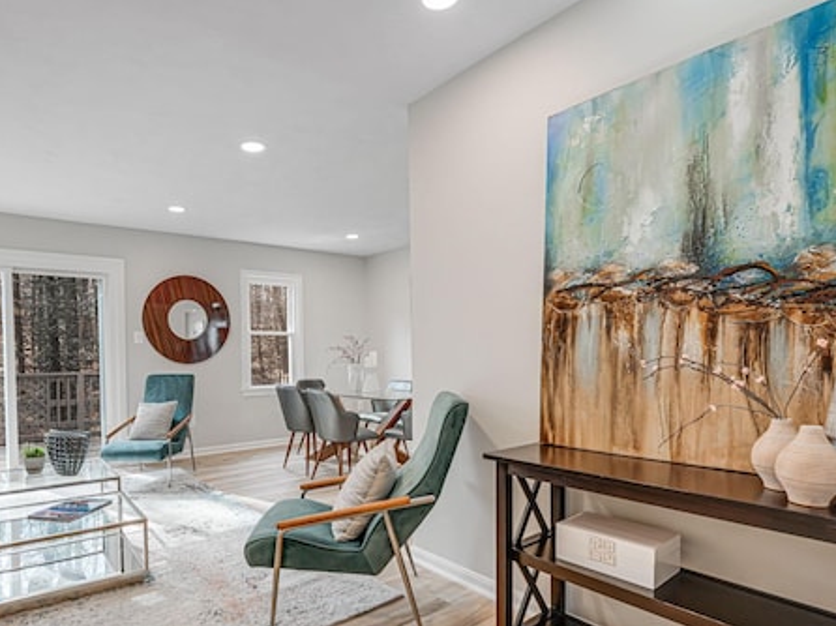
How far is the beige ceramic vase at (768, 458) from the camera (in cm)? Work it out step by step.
Opposite edges: (784, 418), (767, 489)
True span ≈ 19.9 cm
Apparent span = sqrt((784 - 767)^2 + (489 - 418)^2) = 73 px
Focal length ≈ 520 px
Distance = focal length * true span / apparent span = 520 * 19.9 / 73 = 141.8 cm
